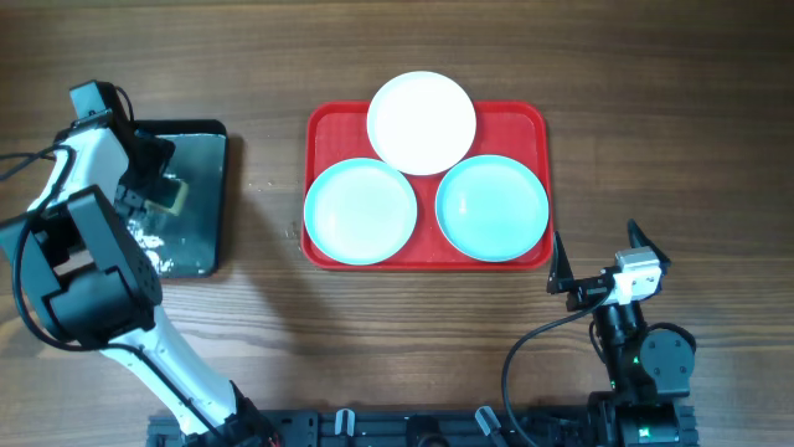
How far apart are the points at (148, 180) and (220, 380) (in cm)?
33.6
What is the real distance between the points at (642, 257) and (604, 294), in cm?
10.3
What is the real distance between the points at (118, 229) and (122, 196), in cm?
37.0
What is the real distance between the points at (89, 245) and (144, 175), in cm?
34.0
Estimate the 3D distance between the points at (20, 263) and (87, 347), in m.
0.10
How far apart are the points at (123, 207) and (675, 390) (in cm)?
78.0
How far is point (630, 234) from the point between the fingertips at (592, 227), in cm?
5.0
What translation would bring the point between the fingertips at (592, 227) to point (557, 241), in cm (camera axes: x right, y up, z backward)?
-5.0, -1.7, 1.7
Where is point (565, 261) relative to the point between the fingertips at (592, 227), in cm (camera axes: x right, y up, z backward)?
-4.8, -4.1, 4.0
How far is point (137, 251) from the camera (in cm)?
53.6
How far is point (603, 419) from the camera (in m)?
0.65
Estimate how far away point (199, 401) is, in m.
0.63
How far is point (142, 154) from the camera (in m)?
0.78
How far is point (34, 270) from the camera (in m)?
0.49
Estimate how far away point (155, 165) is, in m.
0.86
